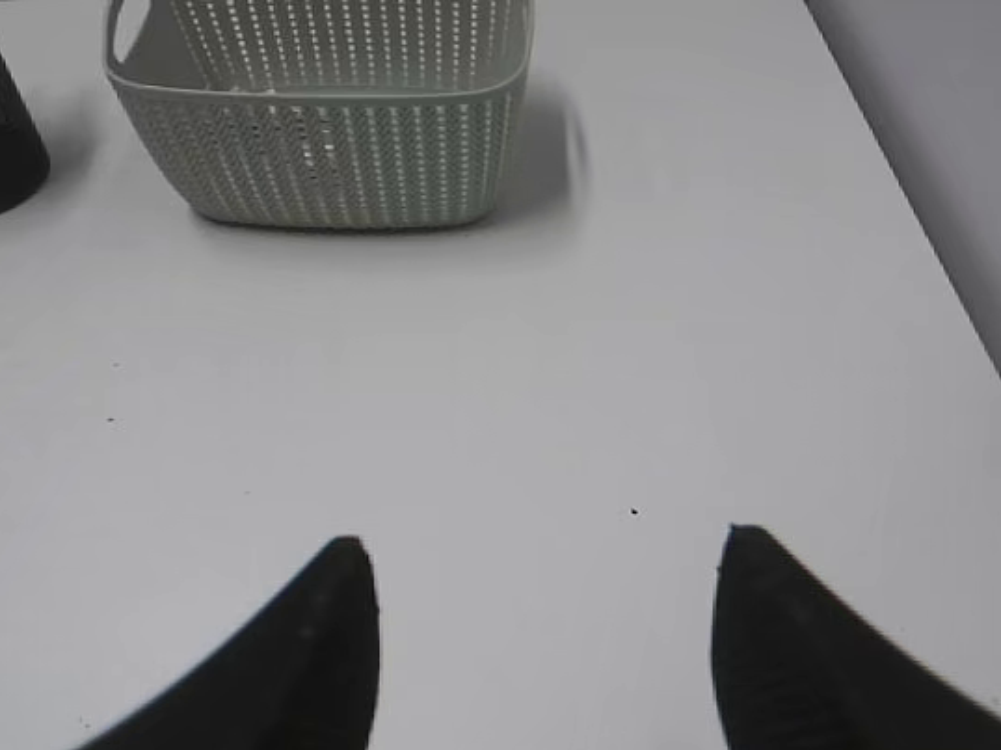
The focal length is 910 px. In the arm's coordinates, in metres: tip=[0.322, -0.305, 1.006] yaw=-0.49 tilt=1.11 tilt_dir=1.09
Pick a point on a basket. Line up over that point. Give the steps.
Basket: at (324, 121)
Spot straight below the gripper: below the image
Offset right in the image ≈ -0.102 m
Offset up in the image ≈ 0.322 m
Image right, in the arm's axes = (cos(yaw), sin(yaw)) = (cos(-0.49), sin(-0.49)) = (0.882, -0.471)
Image up, in the arm's axes = (-sin(yaw), cos(yaw)) = (0.471, 0.882)
Move = offset right × image right + offset up × image up = -0.102 × (0.882, -0.471) + 0.322 × (0.471, 0.882) = (0.062, 0.332) m
Goal = tip + move = (0.322, -0.305) + (0.062, 0.332) = (0.384, 0.027) m
Distance to move = √(0.062² + 0.332²) = 0.338 m
Lined up already (within 0.02 m)? 0.338 ≥ 0.02, so no
